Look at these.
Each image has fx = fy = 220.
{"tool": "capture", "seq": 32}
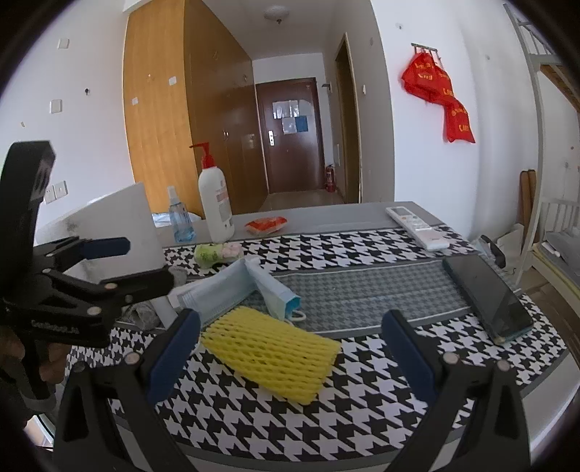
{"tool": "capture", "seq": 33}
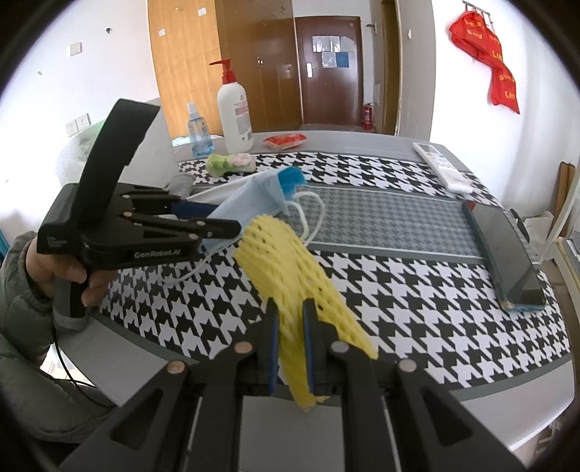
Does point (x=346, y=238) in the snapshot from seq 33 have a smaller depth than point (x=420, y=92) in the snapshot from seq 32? Yes
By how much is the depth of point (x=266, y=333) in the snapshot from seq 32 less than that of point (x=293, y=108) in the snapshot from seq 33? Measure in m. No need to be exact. 2.6 meters
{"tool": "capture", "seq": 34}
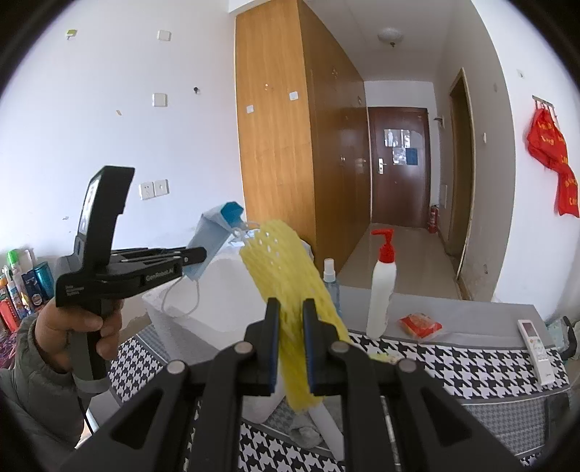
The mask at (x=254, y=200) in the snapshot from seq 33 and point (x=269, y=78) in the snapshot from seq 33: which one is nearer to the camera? The mask at (x=254, y=200) in the snapshot from seq 33
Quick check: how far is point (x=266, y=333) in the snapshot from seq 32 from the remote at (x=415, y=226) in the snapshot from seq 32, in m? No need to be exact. 0.3 meters
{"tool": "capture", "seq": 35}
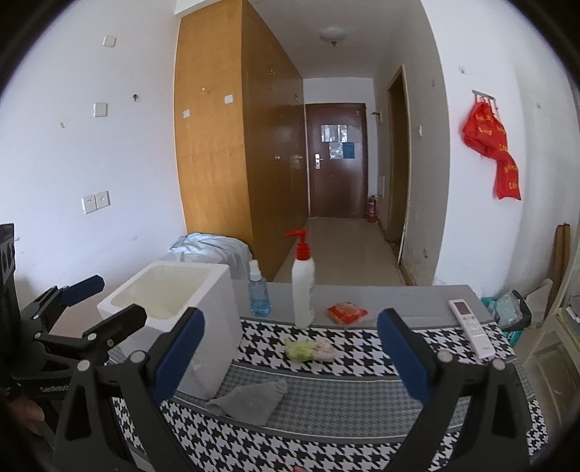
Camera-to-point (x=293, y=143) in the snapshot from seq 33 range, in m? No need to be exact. 0.4 meters
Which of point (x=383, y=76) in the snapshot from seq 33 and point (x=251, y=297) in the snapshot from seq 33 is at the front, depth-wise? Point (x=251, y=297) in the snapshot from seq 33
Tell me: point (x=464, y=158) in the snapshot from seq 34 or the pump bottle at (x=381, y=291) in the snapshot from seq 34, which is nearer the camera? The pump bottle at (x=381, y=291) in the snapshot from seq 34
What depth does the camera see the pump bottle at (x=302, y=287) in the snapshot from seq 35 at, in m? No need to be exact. 0.4 meters
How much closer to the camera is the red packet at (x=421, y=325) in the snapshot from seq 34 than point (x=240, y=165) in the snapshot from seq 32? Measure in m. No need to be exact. 2.0 meters
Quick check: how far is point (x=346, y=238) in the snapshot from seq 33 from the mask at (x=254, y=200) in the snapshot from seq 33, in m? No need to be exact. 0.1 meters
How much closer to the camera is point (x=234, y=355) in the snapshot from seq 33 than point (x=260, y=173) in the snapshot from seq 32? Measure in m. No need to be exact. 3.3 meters
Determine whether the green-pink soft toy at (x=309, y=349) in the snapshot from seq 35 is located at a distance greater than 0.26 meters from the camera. Yes
